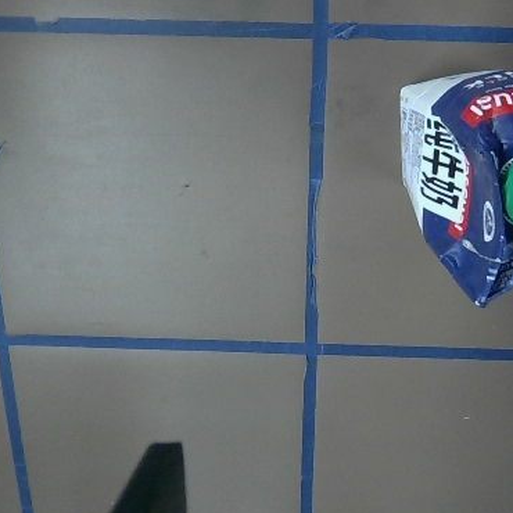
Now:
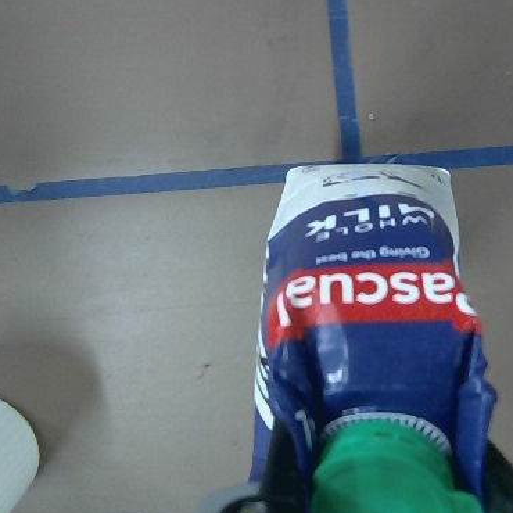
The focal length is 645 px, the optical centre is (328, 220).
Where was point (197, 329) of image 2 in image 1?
[182, 154]
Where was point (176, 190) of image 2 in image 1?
[175, 35]
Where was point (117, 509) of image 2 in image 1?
[102, 301]
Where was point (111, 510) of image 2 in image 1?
[98, 302]
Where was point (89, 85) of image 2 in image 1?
out of view
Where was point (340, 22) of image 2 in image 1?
out of view
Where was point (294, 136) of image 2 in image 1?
out of view
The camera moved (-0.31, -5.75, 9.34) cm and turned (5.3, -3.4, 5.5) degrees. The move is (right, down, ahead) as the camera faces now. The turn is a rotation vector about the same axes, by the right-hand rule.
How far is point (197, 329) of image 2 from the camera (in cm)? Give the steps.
Match in image 1: (182, 154)
Lens distortion: small
With the camera's turn undone = (182, 154) rotated by (-5.3, 3.4, -5.5) degrees = (220, 226)
Shift in y = 226 - 329 = -103 px
Pixels from centre = 226 - 220 = 6 px
Depth = (focal length * move down - pixels from centre * move ahead) / shift = (645 * (-5.75) - 6 * 9.34) / (-103) = (-3708.75 - 56.04) / (-103) = -3764.79 / (-103) = 36.6 cm
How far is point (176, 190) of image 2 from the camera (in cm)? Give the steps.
Match in image 1: (175, 35)
Lens distortion: small
With the camera's turn undone = (175, 35) rotated by (-5.3, 3.4, -5.5) degrees = (204, 113)
Shift in y = 113 - 190 = -77 px
Pixels from centre = 113 - 220 = -107 px
Depth = (focal length * move down - pixels from centre * move ahead) / shift = (645 * (-5.75) - (-107) * 9.34) / (-77) = (-3708.75 - (-999.38)) / (-77) = -2709.37 / (-77) = 35.2 cm
